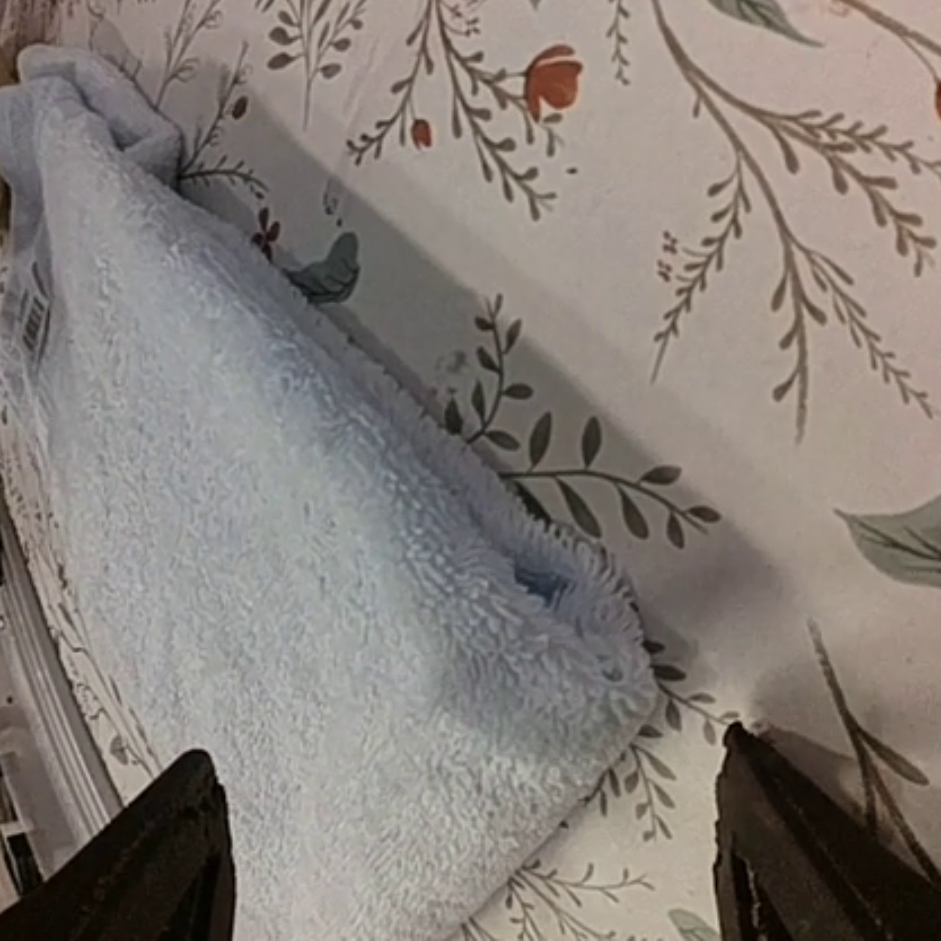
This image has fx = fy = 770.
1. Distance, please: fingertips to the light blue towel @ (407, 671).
Roughly 0.9 inches.
